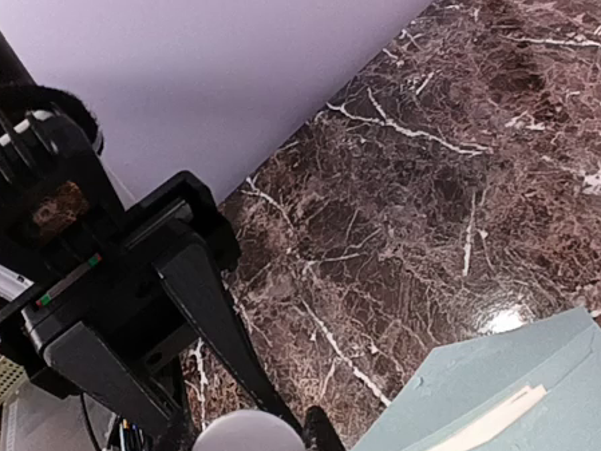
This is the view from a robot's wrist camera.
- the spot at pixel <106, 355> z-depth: 13.4cm
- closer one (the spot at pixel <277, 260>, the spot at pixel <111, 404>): The spot at pixel <111, 404>
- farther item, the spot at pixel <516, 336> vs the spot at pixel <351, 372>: The spot at pixel <351, 372>
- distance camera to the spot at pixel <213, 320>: 14.5cm
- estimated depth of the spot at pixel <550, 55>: 43.1cm
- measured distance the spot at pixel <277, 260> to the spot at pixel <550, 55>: 39.1cm
